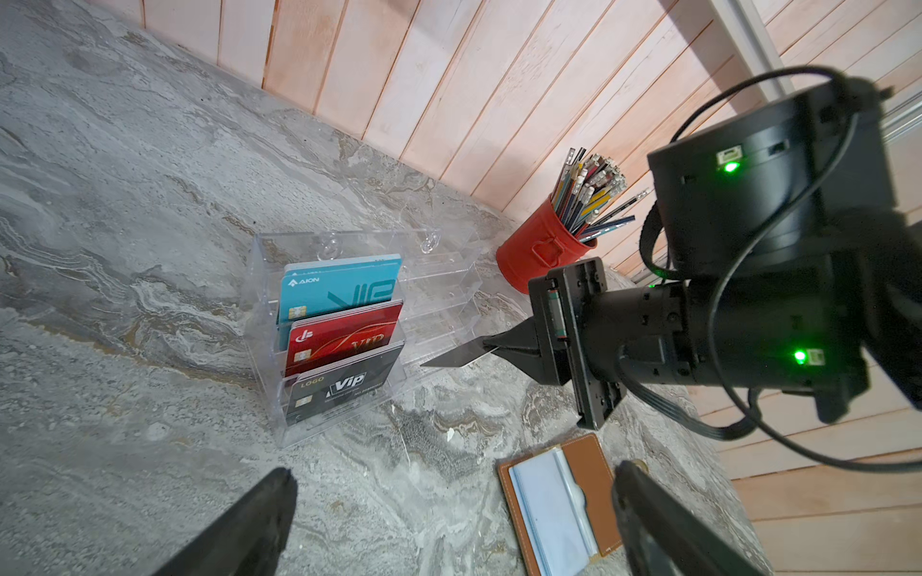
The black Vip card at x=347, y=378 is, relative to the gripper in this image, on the left.
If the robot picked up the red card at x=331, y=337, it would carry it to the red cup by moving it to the right in the frame.
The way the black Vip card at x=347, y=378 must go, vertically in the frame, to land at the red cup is up.
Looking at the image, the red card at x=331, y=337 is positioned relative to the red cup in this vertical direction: down.
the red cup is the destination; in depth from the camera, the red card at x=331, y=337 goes farther
